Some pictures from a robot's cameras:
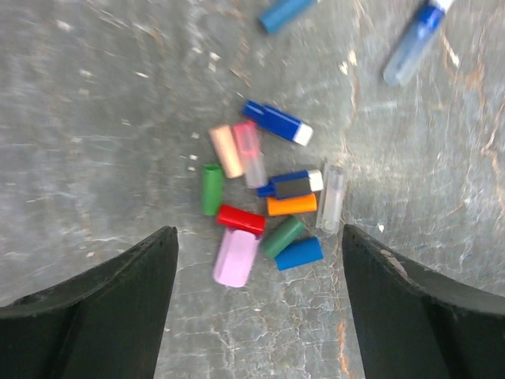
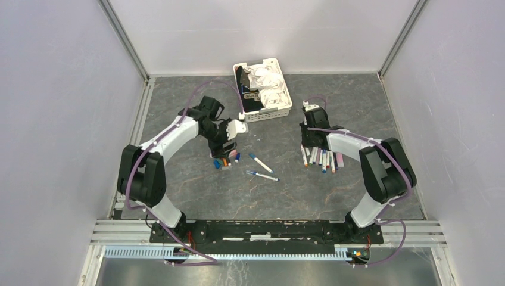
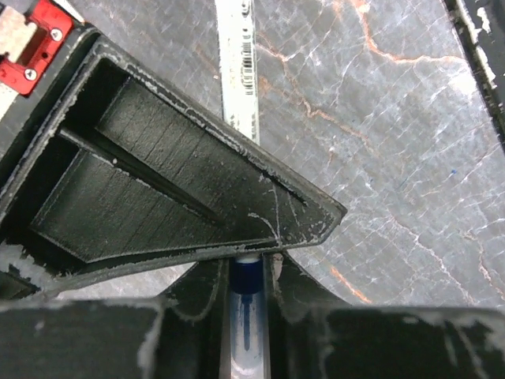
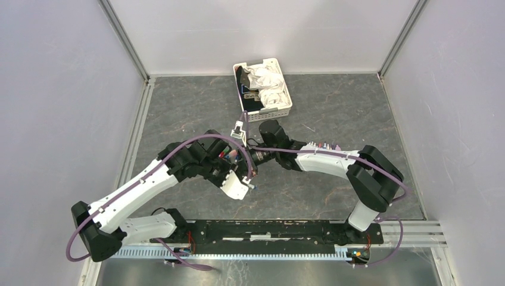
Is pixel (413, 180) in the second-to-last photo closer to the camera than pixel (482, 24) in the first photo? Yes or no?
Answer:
No.
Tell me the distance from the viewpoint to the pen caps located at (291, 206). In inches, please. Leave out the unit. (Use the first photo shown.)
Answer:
8.4
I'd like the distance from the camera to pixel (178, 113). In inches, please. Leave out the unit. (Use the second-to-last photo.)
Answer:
3.7
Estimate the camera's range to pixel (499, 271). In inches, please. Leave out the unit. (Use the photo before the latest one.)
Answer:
10.9
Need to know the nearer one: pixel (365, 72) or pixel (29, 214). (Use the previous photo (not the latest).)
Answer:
pixel (29, 214)
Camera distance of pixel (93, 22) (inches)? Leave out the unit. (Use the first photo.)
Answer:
7.5
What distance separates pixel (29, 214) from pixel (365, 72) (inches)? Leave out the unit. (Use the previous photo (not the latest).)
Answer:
9.2
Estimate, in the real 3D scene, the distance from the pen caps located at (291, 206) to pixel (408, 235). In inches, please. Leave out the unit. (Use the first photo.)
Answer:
3.4
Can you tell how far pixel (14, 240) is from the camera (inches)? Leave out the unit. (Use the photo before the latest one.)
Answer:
3.6
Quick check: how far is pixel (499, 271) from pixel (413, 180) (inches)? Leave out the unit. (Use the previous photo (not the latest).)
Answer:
4.2
